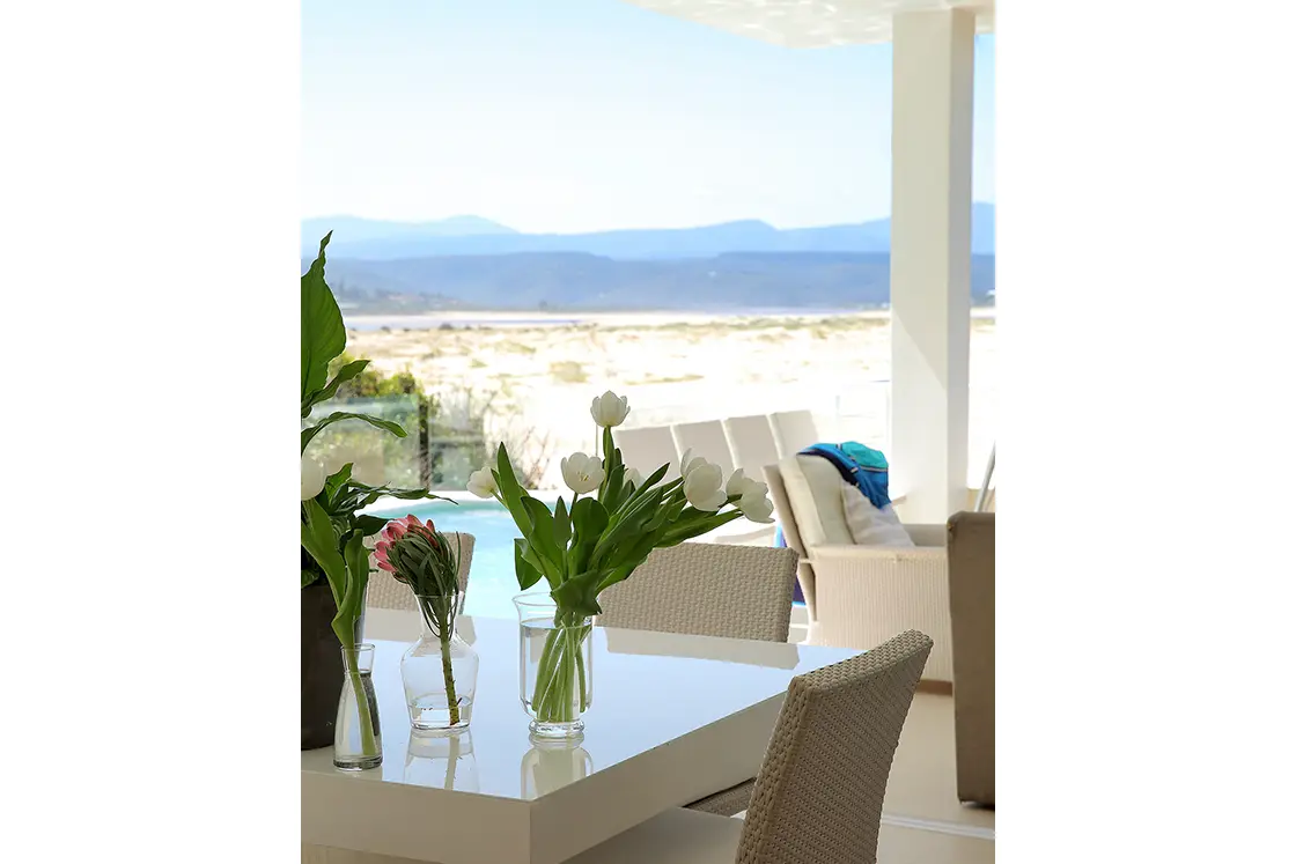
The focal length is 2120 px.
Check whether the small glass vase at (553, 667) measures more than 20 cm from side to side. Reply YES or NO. NO
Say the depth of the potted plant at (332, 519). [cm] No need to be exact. 292 cm
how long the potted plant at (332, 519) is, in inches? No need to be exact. 27 in
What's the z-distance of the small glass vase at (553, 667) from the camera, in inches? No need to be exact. 116 in
